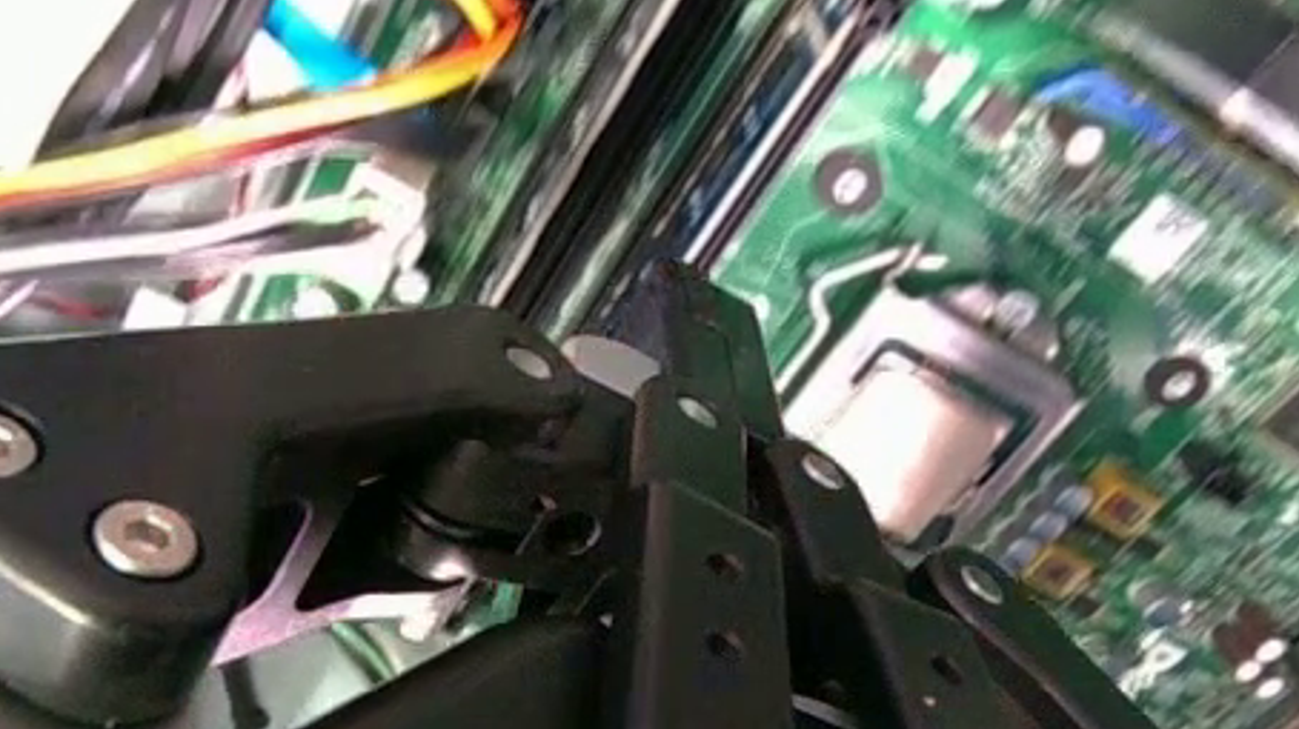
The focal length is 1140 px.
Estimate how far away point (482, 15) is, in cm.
15.1
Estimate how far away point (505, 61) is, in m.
0.179
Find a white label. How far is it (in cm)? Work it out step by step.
Position in the image: (1168, 230)
Endpoints: (1130, 271), (1187, 207)
Apparent size = sqrt((1187 - 1130)**2 + (271 - 207)**2) = 86 px
True size ~ 1.4 cm
Depth = focal length * true size / apparent size = 1140 * 1.4 / 86 = 18.6 cm
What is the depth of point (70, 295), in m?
0.226
